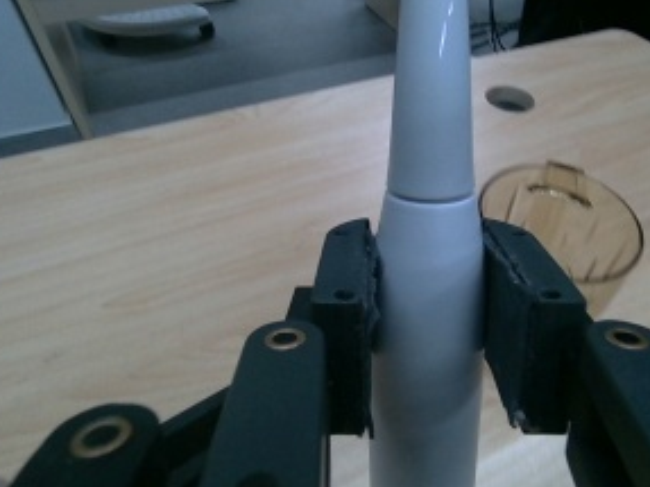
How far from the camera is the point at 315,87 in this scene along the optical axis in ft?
4.914

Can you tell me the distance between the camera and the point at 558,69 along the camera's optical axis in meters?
0.512

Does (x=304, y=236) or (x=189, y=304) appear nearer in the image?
(x=189, y=304)

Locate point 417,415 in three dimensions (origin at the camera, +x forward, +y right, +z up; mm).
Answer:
(94, 18, -33)

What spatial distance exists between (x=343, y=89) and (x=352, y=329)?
43.8 cm

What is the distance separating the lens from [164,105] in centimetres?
143.5

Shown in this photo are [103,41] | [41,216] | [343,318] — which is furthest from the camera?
[103,41]

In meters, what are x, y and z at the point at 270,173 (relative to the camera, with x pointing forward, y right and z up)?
(0.398, -0.043, 0.056)

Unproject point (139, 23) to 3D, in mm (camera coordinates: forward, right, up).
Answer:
(1591, -584, 697)

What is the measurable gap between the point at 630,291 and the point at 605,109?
234 millimetres

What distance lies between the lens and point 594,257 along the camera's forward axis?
0.781 feet

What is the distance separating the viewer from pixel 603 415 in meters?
0.061

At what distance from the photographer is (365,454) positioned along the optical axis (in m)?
0.250

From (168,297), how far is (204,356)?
0.166 feet

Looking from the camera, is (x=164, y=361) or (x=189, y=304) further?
(x=189, y=304)

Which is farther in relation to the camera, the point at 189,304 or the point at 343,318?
the point at 189,304

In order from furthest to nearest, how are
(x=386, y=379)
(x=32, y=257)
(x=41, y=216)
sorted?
(x=41, y=216) → (x=32, y=257) → (x=386, y=379)

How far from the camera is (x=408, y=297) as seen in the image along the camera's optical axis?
90 mm

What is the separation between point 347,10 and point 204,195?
1.750 m

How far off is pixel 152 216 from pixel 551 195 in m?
0.271

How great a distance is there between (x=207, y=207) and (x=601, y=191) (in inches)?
10.41

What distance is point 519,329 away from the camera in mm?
76

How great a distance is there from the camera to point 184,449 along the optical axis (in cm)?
6.7
